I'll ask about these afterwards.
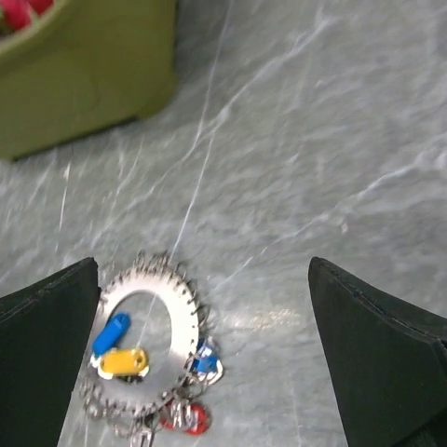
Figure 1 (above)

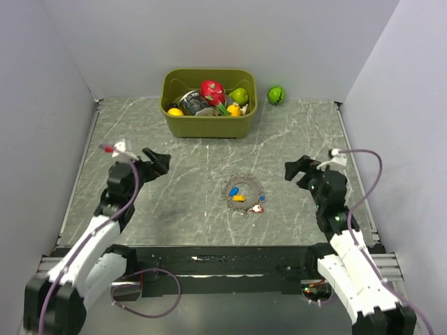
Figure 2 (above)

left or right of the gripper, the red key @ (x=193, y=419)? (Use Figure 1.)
Left.

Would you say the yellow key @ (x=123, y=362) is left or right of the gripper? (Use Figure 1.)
Left.

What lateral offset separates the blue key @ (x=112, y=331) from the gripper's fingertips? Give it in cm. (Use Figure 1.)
9.7 cm to the left.

